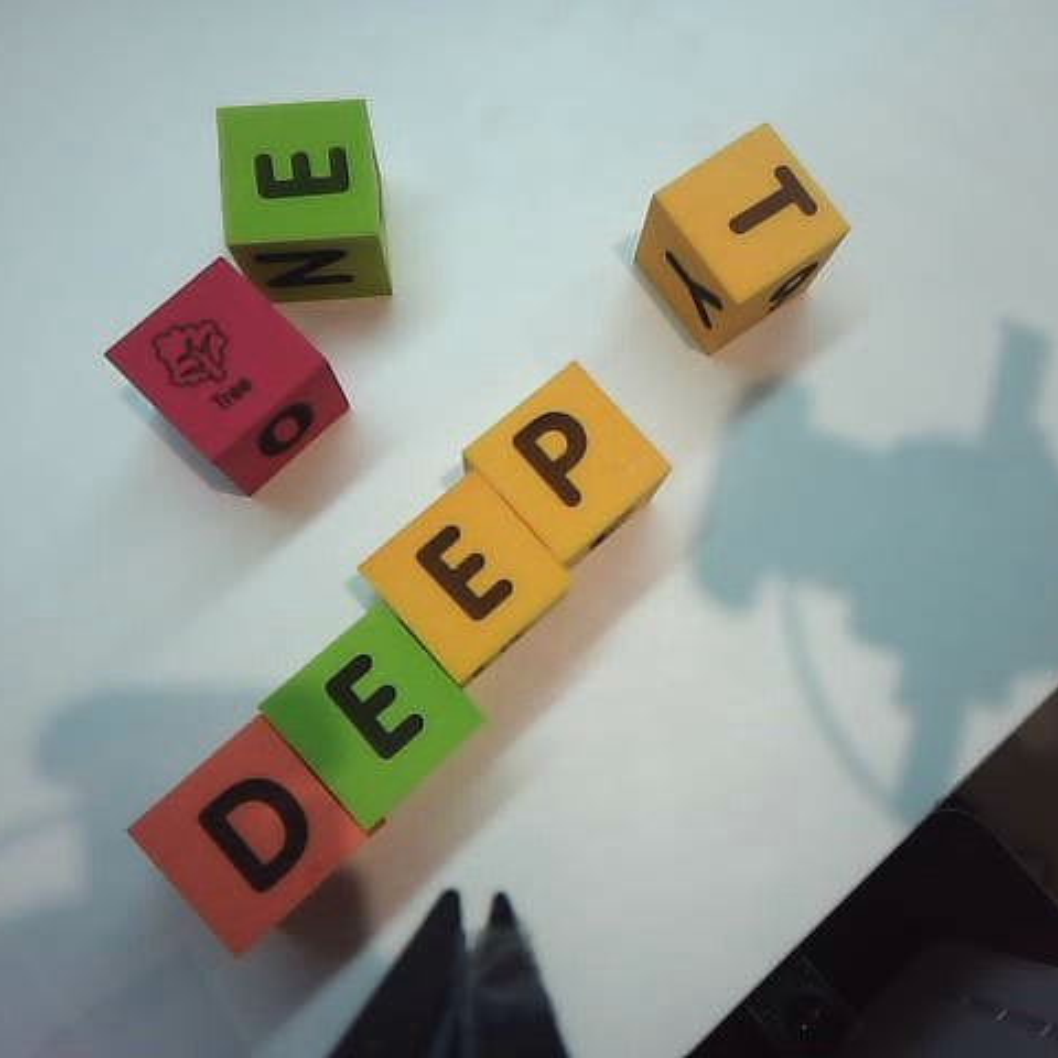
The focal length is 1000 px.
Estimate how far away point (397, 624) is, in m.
0.316
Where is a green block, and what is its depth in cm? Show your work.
Location: (371, 715)
Edge pixels: (320, 652), (427, 775)
Size in pixels = √((427 - 320)² + (775 - 652)²) = 163 px
Physical size ≈ 5.1 cm
Depth = focal length · physical size / size in pixels = 1000 · 5.1 / 163 = 31.3 cm
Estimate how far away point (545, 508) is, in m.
0.326
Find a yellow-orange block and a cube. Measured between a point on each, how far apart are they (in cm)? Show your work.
Yellow-orange block: pixel (563, 457), depth ≈ 33.0 cm
Cube: pixel (743, 230), depth ≈ 34.9 cm
Gap across the image ≈ 10.2 cm
Depth gap = 34.9 - 33.0 = 1.9 cm
Distance = √(gap across the image² + depth gap²) = √(10.2² + 1.9²) = 10.4 cm
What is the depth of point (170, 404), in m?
0.323
